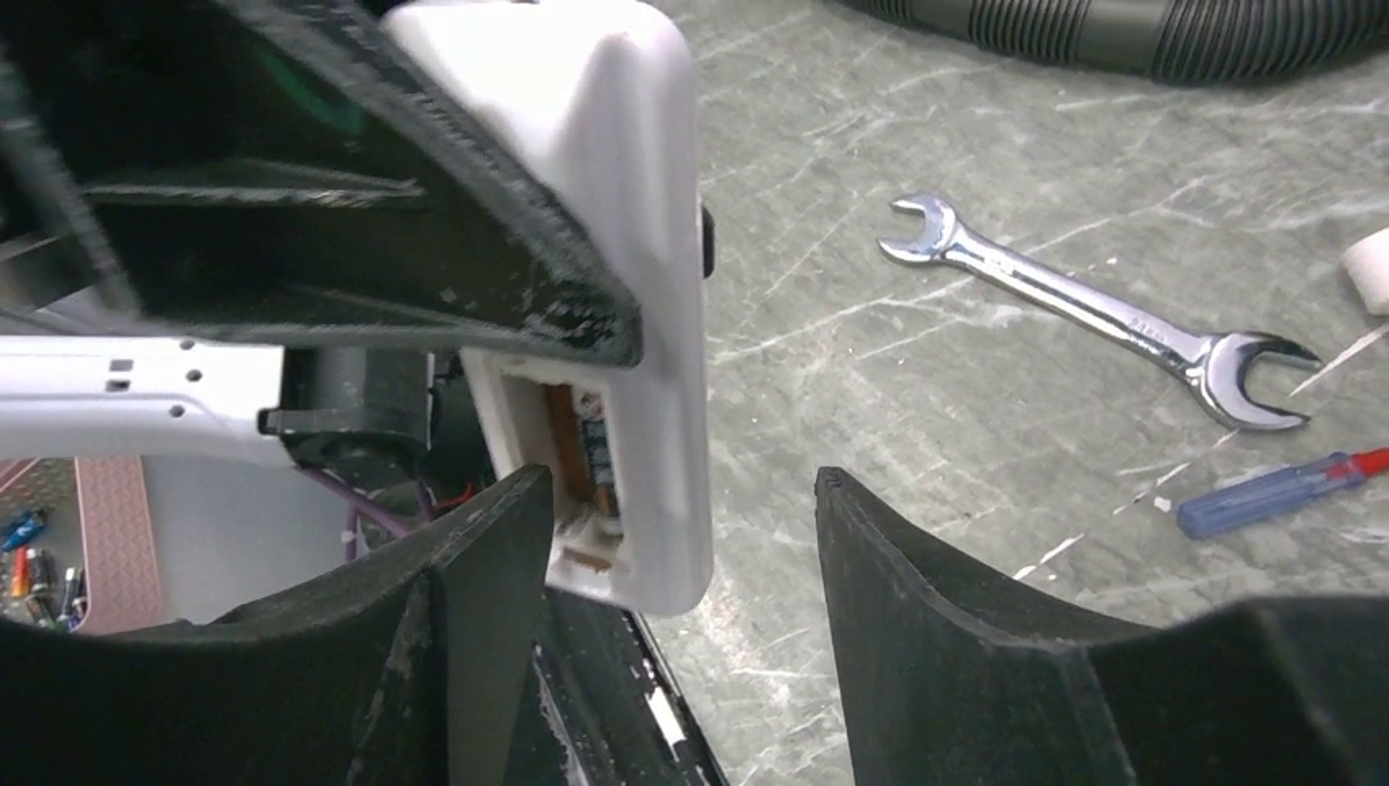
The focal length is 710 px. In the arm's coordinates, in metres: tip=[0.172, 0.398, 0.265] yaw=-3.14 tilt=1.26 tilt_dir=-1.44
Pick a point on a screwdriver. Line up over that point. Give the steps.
Screwdriver: pixel (1284, 490)
Spot straight below the gripper: (679, 478)
Gap right in the image ≈ 0.179 m
Gap up in the image ≈ 0.033 m
Image right, in the arm's axes = (cos(yaw), sin(yaw)) = (cos(-3.14), sin(-3.14)) = (-1.000, -0.002)
Image up, in the arm's axes = (-sin(yaw), cos(yaw)) = (0.002, -1.000)
Move = gap right · image right + gap up · image up = 0.179 · (-1.000, -0.002) + 0.033 · (0.002, -1.000) = (-0.179, -0.033) m
Target = tip + move = (0.172, 0.398) + (-0.179, -0.033) = (-0.007, 0.365) m
Distance to move = √((-0.179)² + (-0.033)²) = 0.182 m
Lined up already (within 0.02 m)? 0.182 ≥ 0.02, so no
